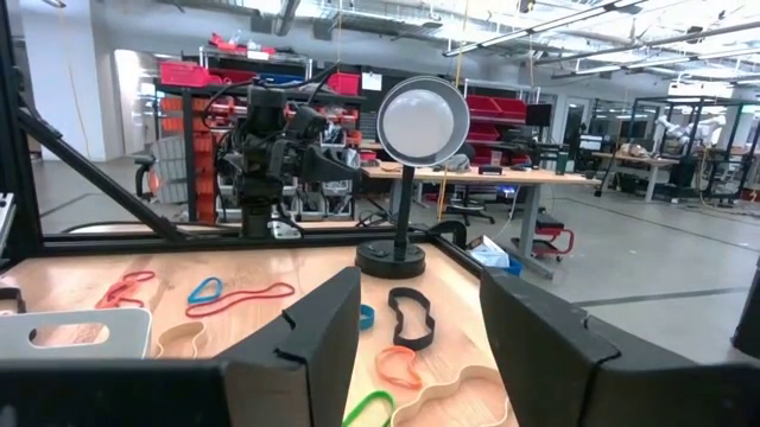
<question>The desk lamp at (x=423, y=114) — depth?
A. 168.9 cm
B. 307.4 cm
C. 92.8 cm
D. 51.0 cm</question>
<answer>D</answer>
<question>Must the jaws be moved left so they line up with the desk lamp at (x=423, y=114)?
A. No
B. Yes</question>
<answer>A</answer>
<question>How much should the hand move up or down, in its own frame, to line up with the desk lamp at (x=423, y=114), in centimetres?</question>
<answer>up 0.1 cm</answer>
